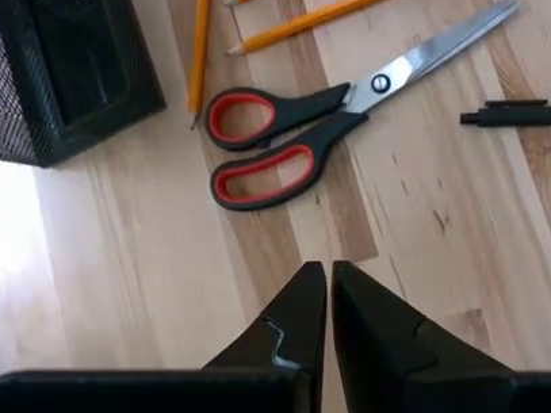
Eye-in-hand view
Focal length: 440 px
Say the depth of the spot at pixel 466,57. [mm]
230 millimeters

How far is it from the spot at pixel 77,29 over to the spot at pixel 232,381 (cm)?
32.9 centimeters

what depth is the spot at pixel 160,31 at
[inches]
11.5 inches

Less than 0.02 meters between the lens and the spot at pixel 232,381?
no

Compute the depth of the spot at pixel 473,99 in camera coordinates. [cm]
22.8 centimeters

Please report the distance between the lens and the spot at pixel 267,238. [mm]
261 millimeters

